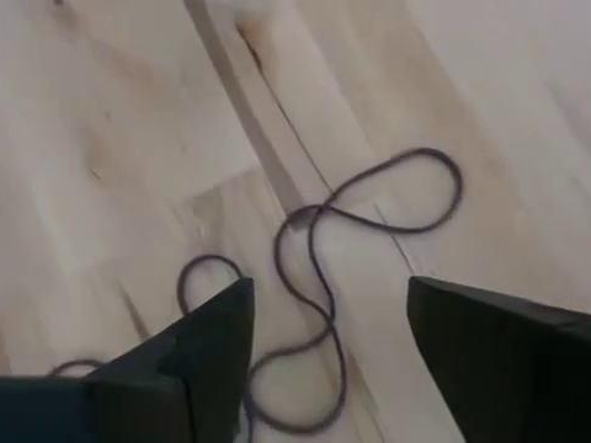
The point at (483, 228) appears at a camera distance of 15.7 cm.
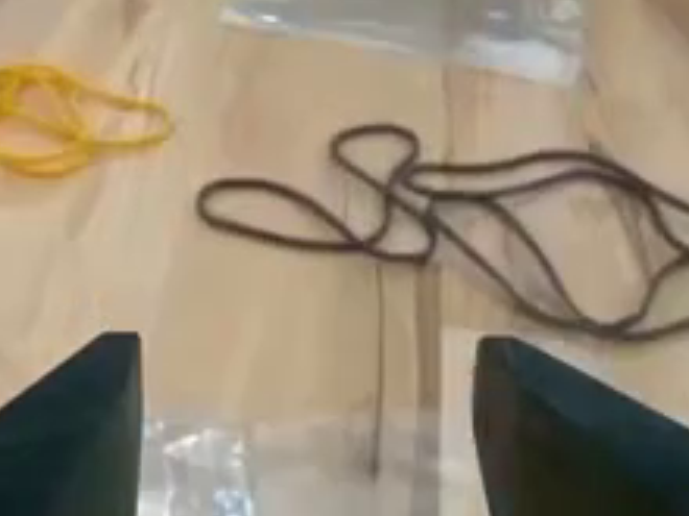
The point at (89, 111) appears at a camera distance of 40.0 cm.
